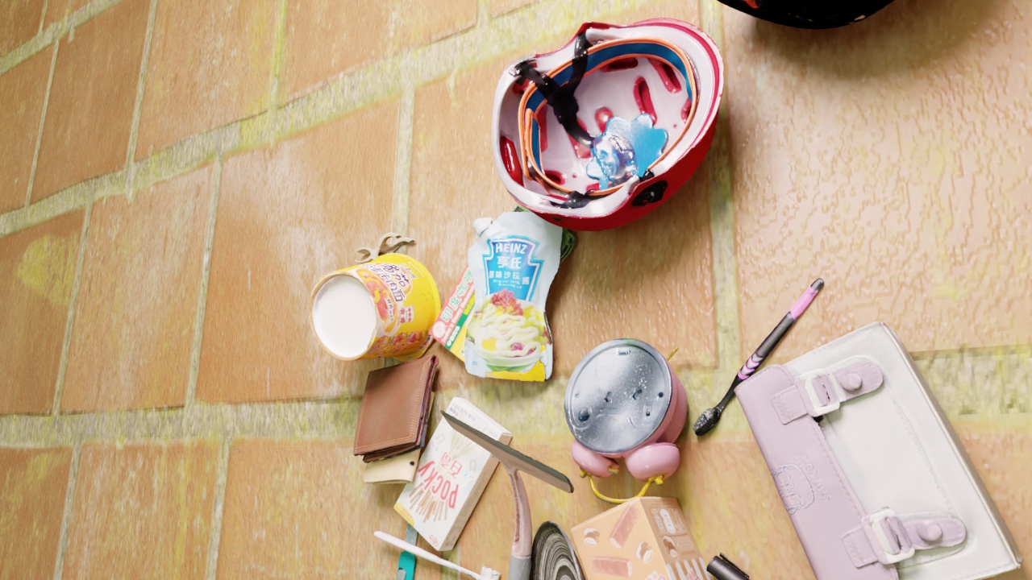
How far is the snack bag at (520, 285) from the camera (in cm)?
83.8
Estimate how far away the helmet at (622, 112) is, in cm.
77.2
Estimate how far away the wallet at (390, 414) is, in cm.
89.9
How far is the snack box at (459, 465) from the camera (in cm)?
86.3
